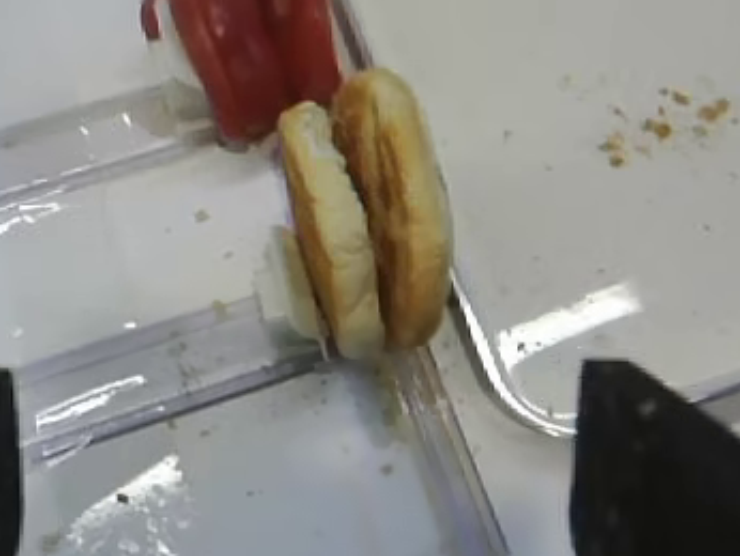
From pixel column 187, row 319 to the tray at column 717, row 353 it is 194 millimeters.
The vector from pixel column 614, row 287 to the bun halves at column 364, row 236 has a length of 127 millimeters.
The z-distance from the camera to pixel column 614, row 287 is 401 millimeters.
